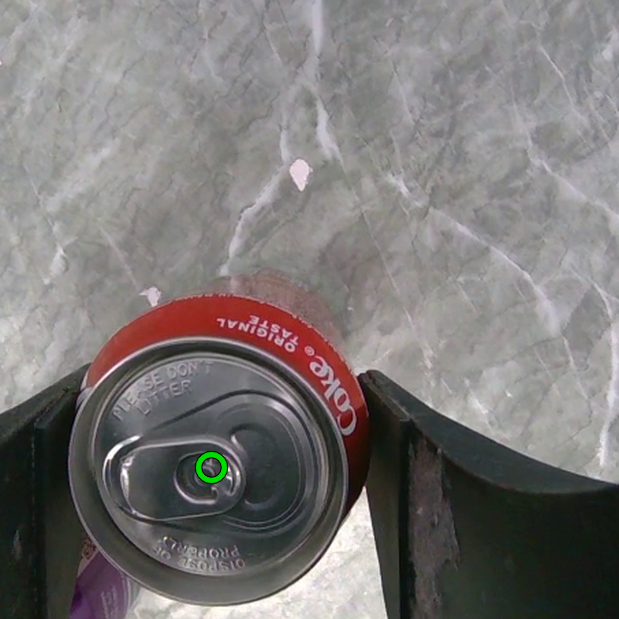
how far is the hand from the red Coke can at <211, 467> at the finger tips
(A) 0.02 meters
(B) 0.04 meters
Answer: B
